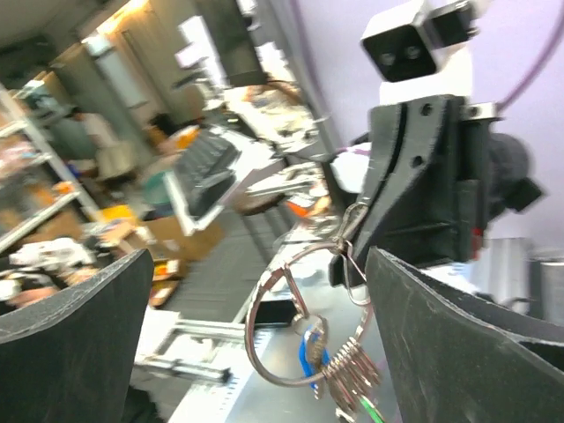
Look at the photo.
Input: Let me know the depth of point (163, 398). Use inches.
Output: From where the picture was taken, point (163, 398) is about 40.6 in away.
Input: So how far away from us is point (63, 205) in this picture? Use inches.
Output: From the viewpoint of this photo, point (63, 205) is 127.8 in away.
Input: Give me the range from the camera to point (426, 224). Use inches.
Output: The camera depth at point (426, 224) is 9.1 in.
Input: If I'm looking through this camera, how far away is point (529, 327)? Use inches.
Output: From the lens, point (529, 327) is about 2.9 in away.
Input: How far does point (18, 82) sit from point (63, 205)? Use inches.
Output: Point (18, 82) lies at a distance from point (63, 205) of about 82.4 in.
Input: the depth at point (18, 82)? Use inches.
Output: From the look of it, point (18, 82) is 167.0 in from the camera.
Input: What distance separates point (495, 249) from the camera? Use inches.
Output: From the lens, point (495, 249) is about 29.7 in away.
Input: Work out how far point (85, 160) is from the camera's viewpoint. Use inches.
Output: The distance between the lens and point (85, 160) is 174.8 in.
